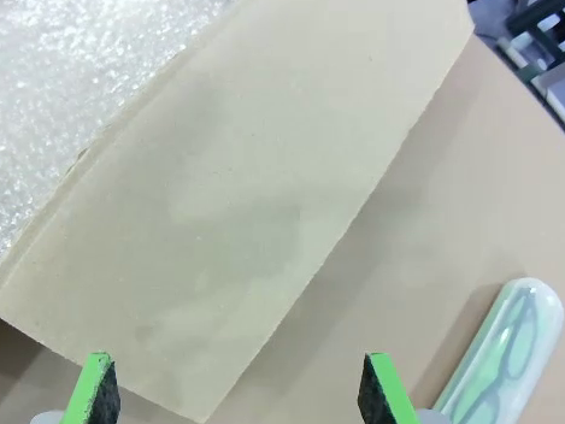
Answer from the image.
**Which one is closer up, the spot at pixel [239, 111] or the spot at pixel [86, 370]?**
spot at pixel [86, 370]

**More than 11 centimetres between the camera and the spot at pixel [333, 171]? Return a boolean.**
True

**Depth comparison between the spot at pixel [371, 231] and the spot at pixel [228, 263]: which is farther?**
spot at pixel [371, 231]

